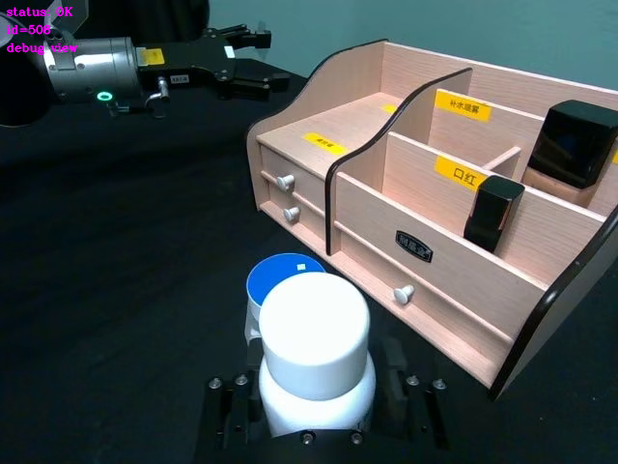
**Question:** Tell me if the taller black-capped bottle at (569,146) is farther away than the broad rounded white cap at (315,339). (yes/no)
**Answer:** Yes

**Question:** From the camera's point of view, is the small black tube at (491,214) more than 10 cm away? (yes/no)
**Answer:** Yes

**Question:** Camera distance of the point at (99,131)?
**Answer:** 58.0 cm

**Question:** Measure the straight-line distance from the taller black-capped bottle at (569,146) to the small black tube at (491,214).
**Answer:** 6.8 cm

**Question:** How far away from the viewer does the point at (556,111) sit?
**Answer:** 22.4 cm

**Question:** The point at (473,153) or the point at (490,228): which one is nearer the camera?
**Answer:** The point at (490,228)

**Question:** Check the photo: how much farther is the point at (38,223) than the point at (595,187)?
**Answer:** 17.1 cm

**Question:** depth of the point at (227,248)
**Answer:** 36.4 cm

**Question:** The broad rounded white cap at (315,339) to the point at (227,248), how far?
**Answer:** 26.3 cm

